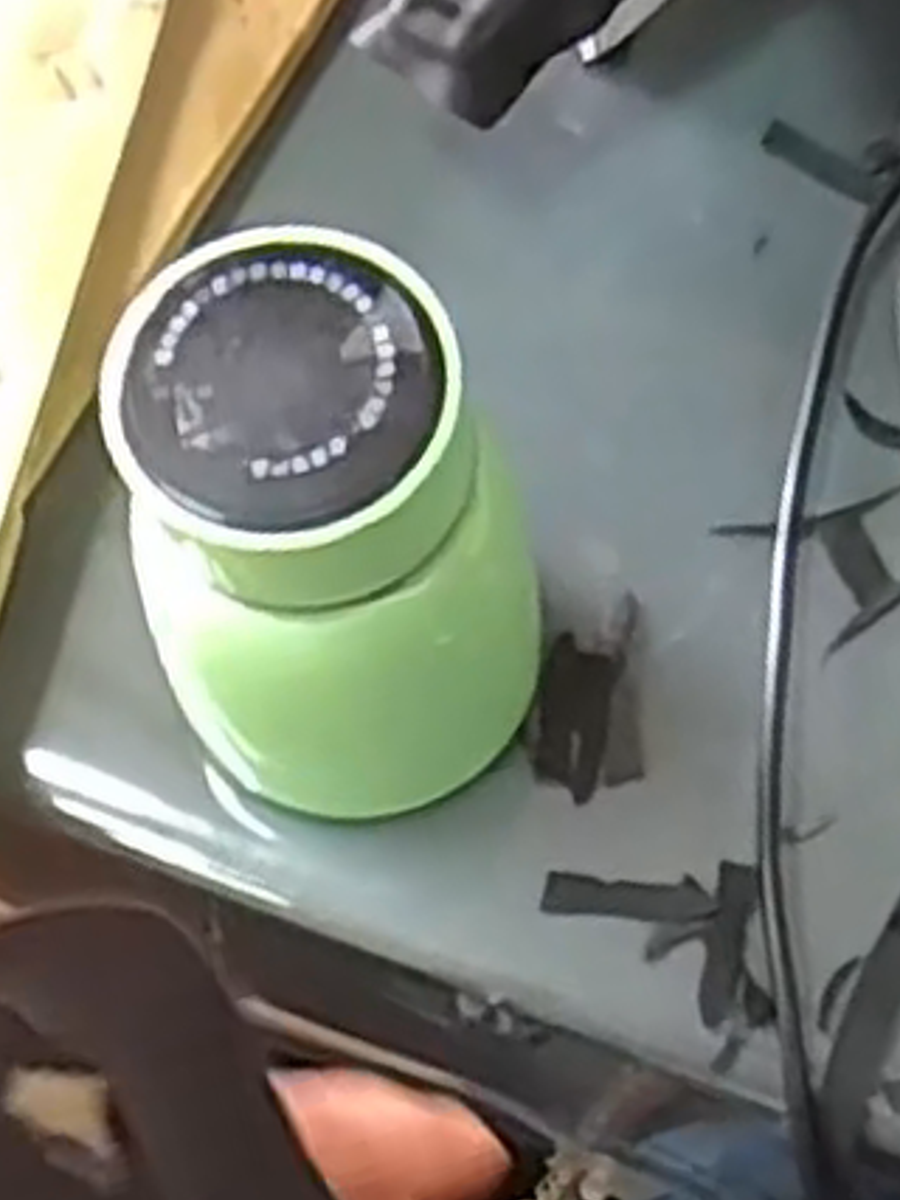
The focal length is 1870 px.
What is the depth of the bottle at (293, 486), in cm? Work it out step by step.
Opposite edges: (240, 232), (401, 818)
True span ~ 12.2 cm
Span in pixels = sqrt((401 - 240)**2 + (818 - 232)**2) = 608 px
Depth = focal length * true span / span in pixels = 1870 * 12.2 / 608 = 37.5 cm
